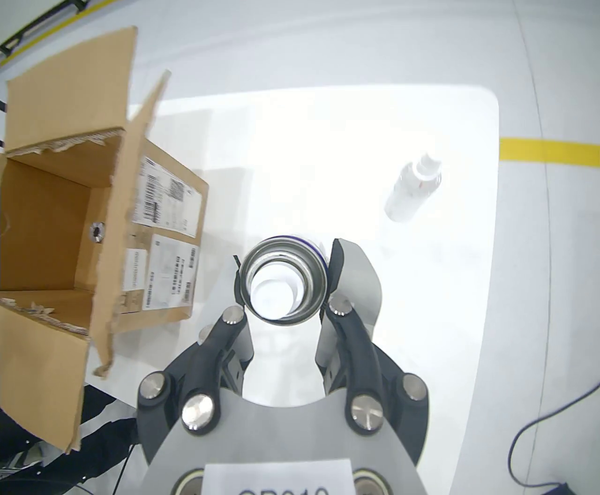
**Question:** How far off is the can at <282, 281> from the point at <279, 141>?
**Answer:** 13.1 in

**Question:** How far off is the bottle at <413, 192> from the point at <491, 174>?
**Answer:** 6.2 in

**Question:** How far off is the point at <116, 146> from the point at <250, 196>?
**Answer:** 7.3 in

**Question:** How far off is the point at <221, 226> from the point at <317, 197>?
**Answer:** 6.4 in

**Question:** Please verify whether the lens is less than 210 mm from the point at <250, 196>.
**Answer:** no

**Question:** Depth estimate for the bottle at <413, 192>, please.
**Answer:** 8.9 in

